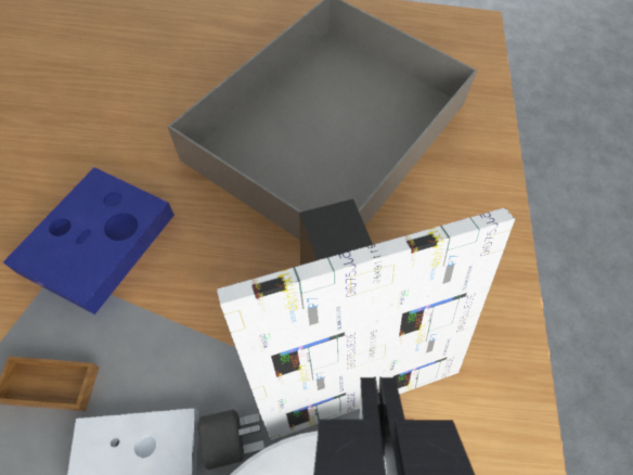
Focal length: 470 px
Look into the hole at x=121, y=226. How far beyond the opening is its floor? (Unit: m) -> 0.014 m
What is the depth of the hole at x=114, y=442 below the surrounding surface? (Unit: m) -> 0.013 m
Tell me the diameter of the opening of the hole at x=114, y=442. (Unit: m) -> 0.007 m
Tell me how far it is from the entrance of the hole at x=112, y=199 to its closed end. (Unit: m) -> 0.004 m
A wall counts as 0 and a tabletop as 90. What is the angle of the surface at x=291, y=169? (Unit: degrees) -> 90 deg
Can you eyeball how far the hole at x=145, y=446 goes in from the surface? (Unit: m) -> 0.009 m
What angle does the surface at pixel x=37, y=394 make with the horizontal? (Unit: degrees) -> 0 deg
